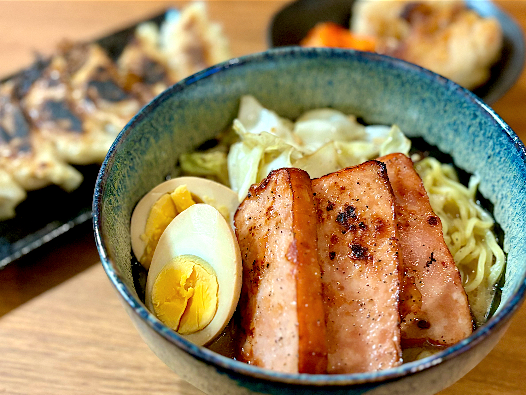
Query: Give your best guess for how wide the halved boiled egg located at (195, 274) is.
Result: Just about 1.4in.
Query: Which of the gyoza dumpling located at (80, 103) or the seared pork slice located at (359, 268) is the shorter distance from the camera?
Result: Should be the seared pork slice.
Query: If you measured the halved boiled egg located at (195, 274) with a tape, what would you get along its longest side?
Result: Approximately 2.1in.
